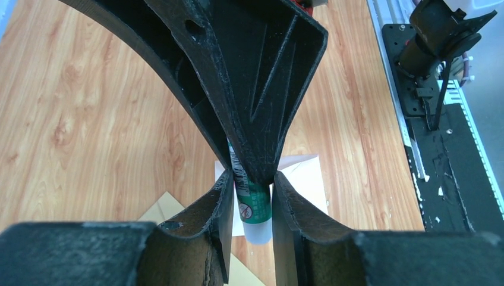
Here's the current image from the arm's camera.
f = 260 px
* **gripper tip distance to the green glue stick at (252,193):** 1.6 cm
